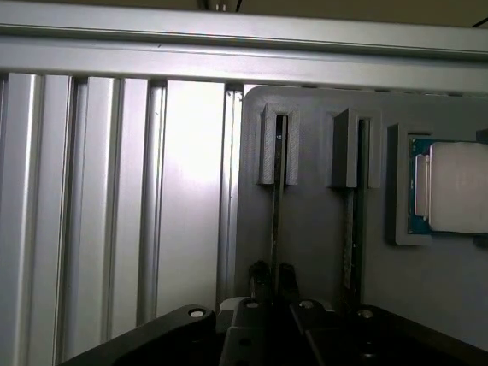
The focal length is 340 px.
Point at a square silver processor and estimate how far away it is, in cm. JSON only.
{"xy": [466, 187], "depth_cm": 15.7}
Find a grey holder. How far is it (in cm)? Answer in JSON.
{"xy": [313, 232], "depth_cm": 16.8}
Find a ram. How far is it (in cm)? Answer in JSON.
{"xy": [275, 207], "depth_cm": 16.4}
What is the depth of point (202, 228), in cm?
17.1
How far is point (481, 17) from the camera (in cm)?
105.9
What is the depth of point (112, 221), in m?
0.17
